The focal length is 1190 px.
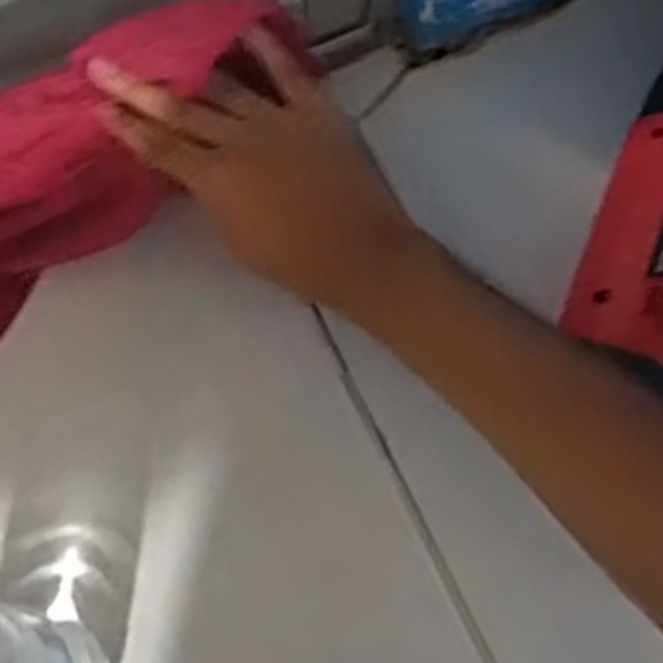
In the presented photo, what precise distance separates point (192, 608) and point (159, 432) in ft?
0.265

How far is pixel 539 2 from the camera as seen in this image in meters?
0.649

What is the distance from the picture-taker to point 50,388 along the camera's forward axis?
1.944ft

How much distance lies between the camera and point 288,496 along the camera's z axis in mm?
566

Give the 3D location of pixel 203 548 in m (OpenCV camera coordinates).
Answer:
(-0.058, 0.097, 0.569)

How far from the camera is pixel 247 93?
544 millimetres

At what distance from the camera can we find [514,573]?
0.565 metres

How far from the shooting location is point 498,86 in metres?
0.642

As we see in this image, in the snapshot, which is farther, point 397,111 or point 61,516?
point 397,111

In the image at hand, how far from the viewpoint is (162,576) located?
57.0cm

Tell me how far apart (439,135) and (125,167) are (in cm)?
16.9

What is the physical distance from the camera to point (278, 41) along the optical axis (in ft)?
1.824

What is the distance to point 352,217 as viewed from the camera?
52.5 centimetres

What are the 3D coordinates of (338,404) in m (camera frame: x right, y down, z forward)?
(0.004, 0.033, 0.578)

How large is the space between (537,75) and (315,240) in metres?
0.197

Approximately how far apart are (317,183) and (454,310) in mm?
87

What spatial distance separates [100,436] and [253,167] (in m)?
0.153

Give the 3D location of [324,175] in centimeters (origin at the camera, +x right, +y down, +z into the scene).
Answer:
(-0.3, -7.1, 53.1)

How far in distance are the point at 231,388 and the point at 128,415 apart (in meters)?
0.052
